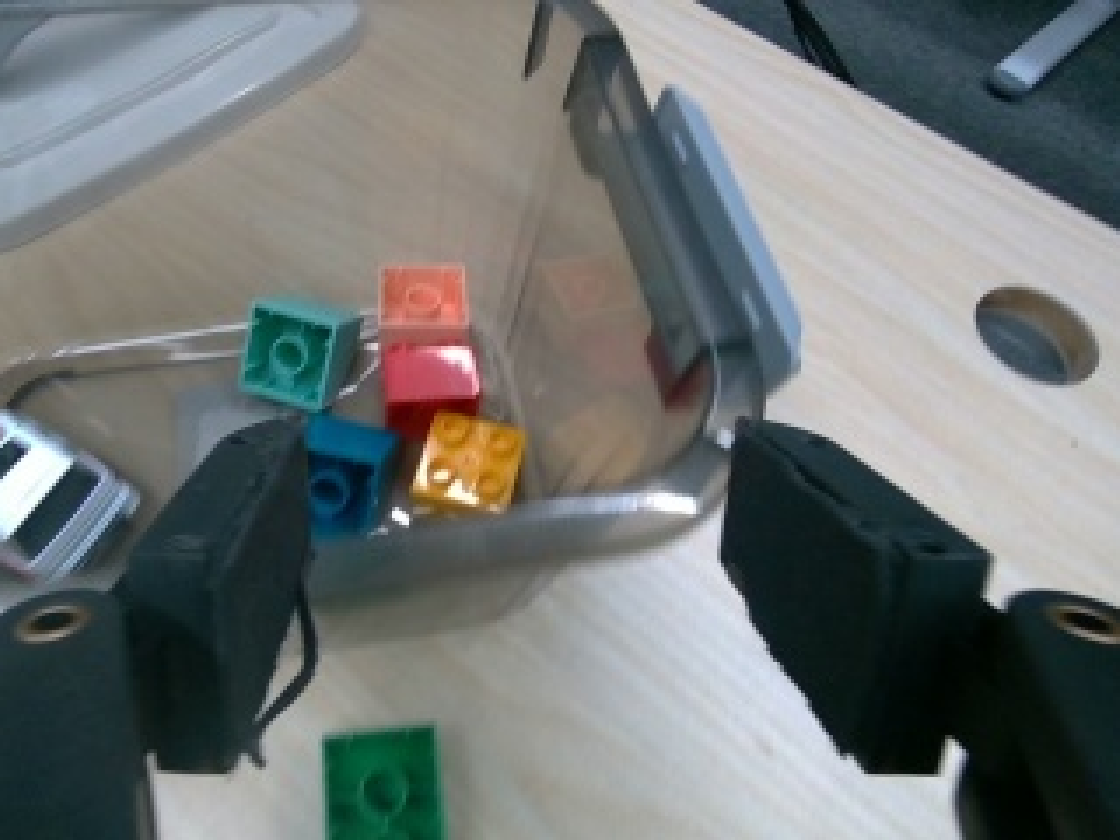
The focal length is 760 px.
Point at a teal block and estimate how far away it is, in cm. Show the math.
Pixel: (302, 334)
Endpoints: (247, 343), (347, 363)
Span in the image = √((347 - 247)² + (363 - 343)²) = 102 px
Actual span ≈ 3.5 cm
Depth = focal length × actual span / span in the image = 760 × 3.5 / 102 = 26.1 cm
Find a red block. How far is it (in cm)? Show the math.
Pixel: (432, 376)
Endpoints: (387, 396), (481, 391)
Span in the image = √((481 - 387)² + (396 - 391)²) = 94 px
Actual span ≈ 3.1 cm
Depth = focal length × actual span / span in the image = 760 × 3.1 / 94 = 25.1 cm
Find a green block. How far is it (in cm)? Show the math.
Pixel: (386, 806)
Endpoints: (327, 784), (439, 784)
Span in the image = 439 - 327 = 112 px
Actual span ≈ 3.0 cm
Depth = focal length × actual span / span in the image = 760 × 3.0 / 112 = 20.4 cm
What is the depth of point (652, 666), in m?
0.244
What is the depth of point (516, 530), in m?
0.127
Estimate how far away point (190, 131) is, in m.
0.337
